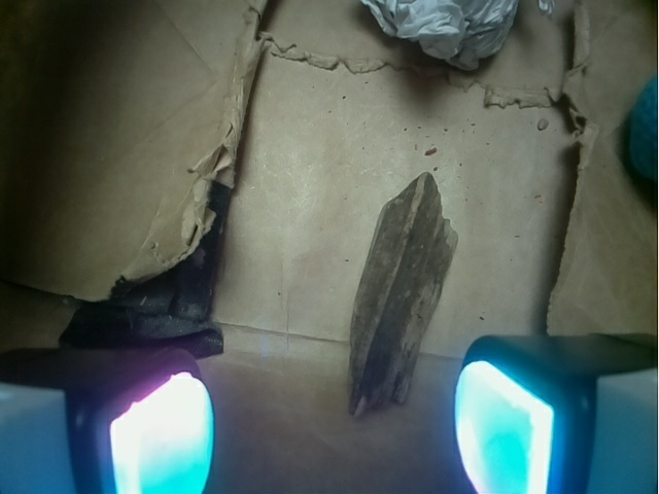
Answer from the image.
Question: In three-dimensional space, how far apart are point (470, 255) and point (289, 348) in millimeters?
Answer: 63 mm

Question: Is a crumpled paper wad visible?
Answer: Yep

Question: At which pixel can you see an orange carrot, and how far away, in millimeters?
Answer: I can't see the orange carrot here.

